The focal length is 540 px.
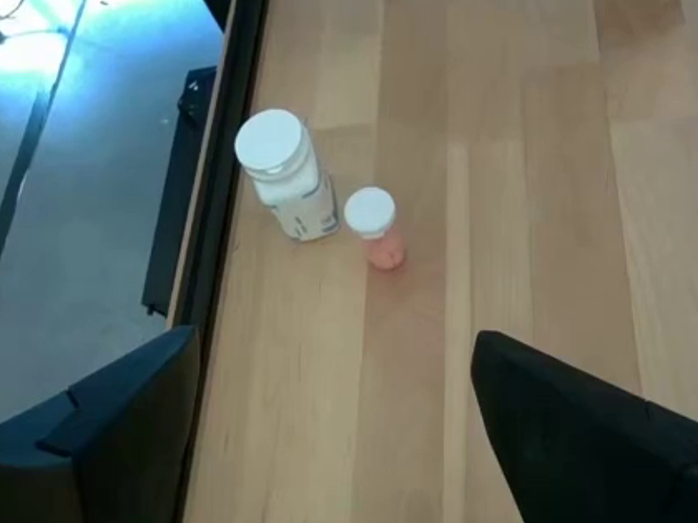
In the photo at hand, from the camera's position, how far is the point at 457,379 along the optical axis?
0.993 feet

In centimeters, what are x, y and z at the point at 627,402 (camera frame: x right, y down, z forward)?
(3.7, 1.9, 7.7)

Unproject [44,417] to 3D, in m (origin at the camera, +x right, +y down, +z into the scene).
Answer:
(-0.039, 0.020, 0.064)

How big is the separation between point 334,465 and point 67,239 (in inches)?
59.33

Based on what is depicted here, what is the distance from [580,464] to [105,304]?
59.43 inches

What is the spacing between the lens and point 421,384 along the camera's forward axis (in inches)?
12.02

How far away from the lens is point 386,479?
290 millimetres

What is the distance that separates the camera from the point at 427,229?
13.41 inches

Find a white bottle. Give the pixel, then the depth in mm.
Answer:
(285, 173), 289 mm

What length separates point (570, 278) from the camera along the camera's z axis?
0.311m

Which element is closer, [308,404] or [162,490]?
[162,490]

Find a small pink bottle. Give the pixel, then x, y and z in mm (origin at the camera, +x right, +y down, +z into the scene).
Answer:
(373, 228), at (11, -17, 281)

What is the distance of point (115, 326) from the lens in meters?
1.374

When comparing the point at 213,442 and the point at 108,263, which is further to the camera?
the point at 108,263

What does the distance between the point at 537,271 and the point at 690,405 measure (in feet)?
0.311

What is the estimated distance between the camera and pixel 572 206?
1.069 feet

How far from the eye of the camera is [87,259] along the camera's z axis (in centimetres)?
148.6

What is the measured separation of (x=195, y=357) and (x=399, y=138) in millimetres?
294

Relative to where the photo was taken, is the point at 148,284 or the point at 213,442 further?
the point at 148,284
